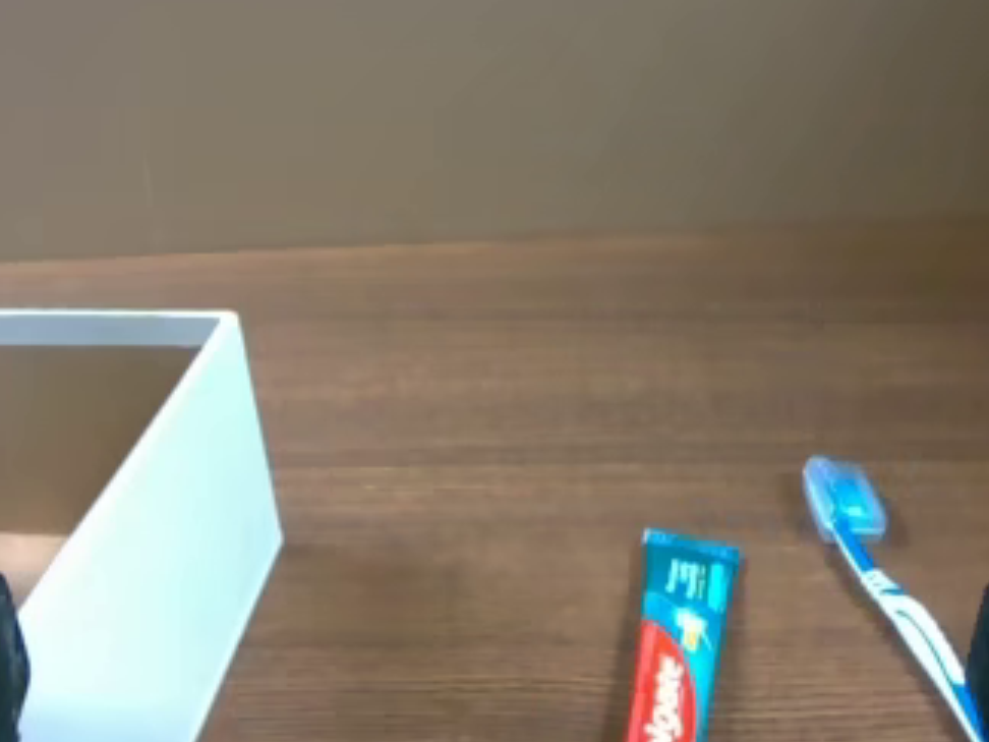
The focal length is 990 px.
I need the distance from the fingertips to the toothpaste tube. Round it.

about 27 centimetres

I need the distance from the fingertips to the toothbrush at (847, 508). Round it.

about 31 centimetres

